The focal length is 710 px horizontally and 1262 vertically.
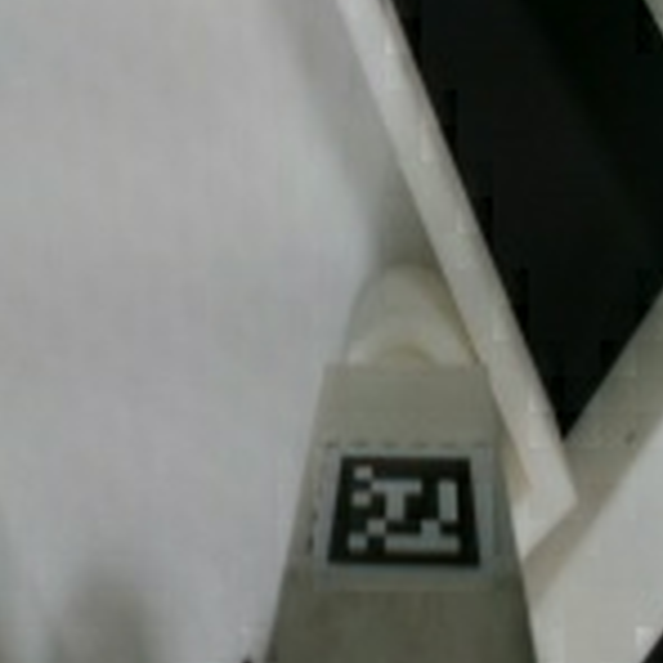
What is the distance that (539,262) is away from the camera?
16.6cm

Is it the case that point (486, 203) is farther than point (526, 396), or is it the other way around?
point (486, 203)

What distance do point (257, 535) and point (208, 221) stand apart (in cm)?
4.8

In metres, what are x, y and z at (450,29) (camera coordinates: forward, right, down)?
(0.161, 0.027, -0.039)

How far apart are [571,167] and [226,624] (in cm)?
11.1

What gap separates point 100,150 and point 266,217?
1.66 inches

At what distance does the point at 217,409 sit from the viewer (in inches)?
7.21

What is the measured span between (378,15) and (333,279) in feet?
0.146

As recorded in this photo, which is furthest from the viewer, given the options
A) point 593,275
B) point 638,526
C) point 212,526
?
point 212,526

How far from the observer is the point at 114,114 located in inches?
6.93

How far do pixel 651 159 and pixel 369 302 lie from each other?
66 millimetres

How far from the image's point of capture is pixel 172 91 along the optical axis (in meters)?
0.173

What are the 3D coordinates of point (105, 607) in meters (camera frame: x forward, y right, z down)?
(0.197, -0.062, 0.043)

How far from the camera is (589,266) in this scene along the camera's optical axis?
16.4 cm

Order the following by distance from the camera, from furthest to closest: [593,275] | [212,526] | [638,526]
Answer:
[212,526]
[593,275]
[638,526]

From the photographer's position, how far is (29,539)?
0.198 meters

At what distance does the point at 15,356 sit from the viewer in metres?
0.190

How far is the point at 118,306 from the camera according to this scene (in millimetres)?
183

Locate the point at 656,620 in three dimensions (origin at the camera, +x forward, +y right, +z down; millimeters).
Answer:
(144, 68, 34)

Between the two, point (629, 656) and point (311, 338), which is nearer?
point (629, 656)

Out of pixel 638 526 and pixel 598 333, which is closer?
pixel 638 526

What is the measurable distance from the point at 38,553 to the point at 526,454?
134 millimetres

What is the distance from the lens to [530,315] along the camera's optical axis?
168mm
